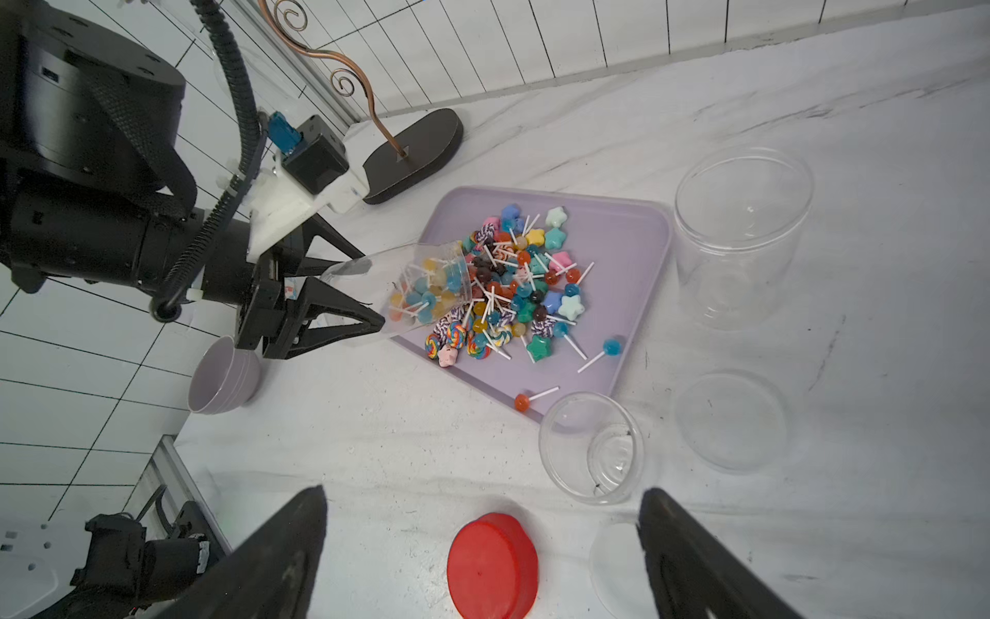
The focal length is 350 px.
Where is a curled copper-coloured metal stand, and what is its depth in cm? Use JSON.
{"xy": [297, 48], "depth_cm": 44.5}
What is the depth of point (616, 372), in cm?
29.1
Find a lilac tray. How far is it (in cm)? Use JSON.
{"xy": [616, 230], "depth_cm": 35.2}
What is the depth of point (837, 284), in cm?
25.0
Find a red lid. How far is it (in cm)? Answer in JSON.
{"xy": [493, 566], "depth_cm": 26.4}
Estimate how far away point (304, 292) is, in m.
0.232
